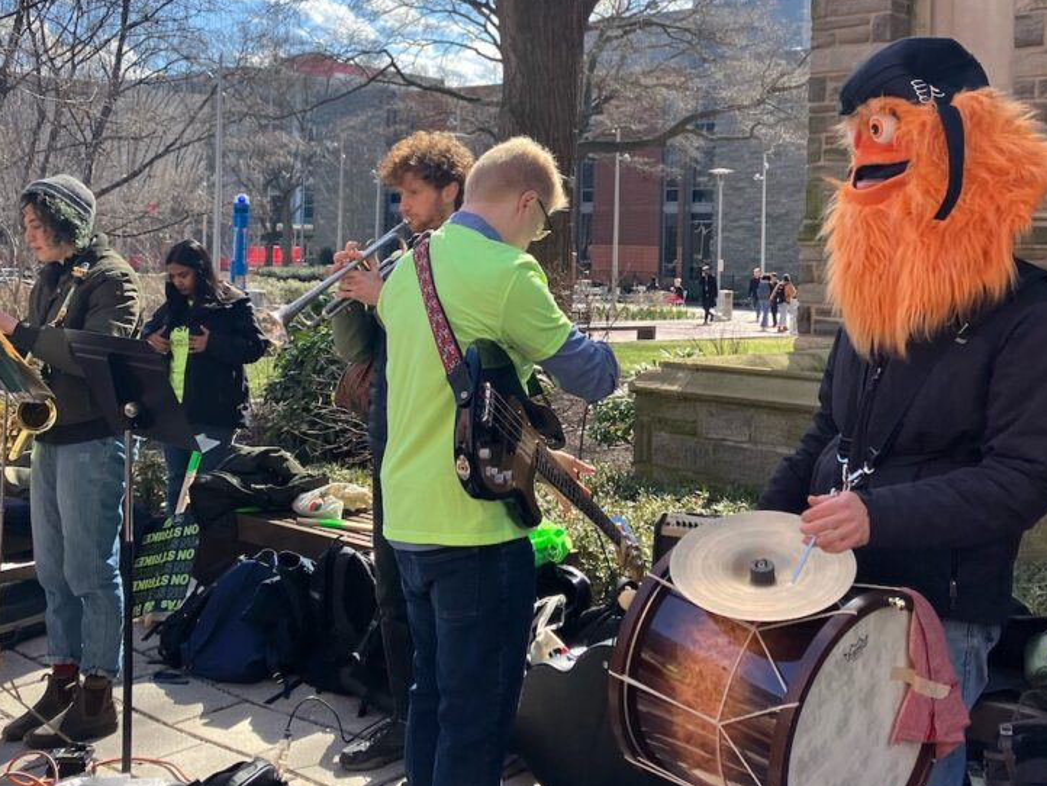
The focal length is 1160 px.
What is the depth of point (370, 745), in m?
3.98
